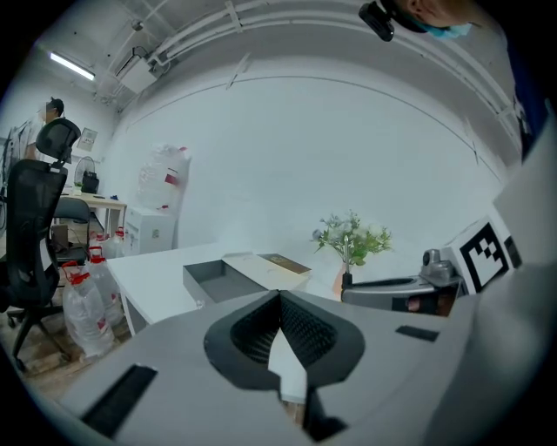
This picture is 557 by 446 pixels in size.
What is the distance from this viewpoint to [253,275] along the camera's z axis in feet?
1.099

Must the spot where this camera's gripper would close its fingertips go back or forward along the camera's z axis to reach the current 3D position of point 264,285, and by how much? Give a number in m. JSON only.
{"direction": "forward", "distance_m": 0.187}

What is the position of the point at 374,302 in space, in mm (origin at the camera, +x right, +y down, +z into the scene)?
(102, 83, 109)

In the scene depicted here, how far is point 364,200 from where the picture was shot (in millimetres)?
636

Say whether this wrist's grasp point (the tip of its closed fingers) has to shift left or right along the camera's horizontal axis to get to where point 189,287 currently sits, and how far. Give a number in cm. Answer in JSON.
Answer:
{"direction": "left", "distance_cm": 22.7}

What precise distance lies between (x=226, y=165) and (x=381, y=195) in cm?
96.7

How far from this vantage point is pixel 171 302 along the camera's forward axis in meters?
0.218

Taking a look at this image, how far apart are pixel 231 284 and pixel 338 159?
78.9 cm

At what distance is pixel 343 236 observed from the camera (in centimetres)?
44.3

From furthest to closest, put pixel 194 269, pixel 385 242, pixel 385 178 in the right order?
pixel 385 178, pixel 385 242, pixel 194 269

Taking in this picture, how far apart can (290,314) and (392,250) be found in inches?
32.03

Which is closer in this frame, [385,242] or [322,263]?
[385,242]

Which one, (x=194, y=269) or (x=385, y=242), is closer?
(x=194, y=269)

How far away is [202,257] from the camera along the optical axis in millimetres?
511

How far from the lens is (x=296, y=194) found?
708 mm

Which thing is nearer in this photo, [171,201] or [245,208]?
[245,208]

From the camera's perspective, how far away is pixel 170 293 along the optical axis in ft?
0.797

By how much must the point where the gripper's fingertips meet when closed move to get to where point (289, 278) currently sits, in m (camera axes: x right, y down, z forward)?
(0.022, 0.100, 0.246)

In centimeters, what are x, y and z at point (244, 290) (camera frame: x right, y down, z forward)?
(-9.9, 19.0, 34.8)

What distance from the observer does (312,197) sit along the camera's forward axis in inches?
27.20

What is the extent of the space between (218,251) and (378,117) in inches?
51.49

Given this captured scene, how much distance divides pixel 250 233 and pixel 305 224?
323 mm

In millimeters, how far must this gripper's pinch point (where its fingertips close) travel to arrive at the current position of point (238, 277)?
298

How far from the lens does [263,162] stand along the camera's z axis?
0.753m

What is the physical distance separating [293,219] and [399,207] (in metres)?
0.618

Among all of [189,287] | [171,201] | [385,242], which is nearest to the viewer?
[189,287]

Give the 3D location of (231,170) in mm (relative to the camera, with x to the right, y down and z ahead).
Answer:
(-303, -351, 795)
